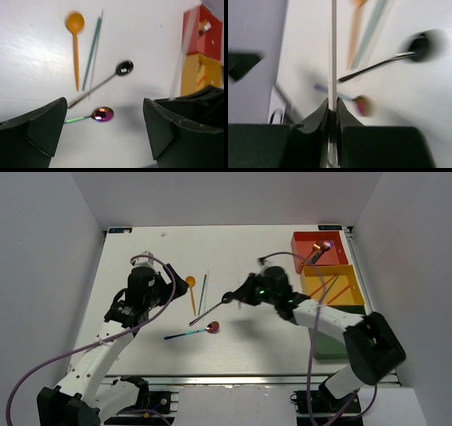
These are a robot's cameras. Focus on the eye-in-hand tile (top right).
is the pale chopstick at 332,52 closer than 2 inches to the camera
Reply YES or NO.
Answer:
NO
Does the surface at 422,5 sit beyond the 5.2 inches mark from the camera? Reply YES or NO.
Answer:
YES
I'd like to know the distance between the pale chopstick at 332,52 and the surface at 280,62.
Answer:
about 23.0 inches
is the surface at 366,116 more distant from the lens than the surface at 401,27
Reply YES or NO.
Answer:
YES
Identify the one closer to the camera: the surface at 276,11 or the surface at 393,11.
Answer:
the surface at 393,11
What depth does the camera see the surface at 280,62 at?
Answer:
about 24.3 inches
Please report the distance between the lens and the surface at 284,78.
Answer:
about 22.9 inches
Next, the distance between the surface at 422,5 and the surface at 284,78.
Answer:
about 20.9 inches
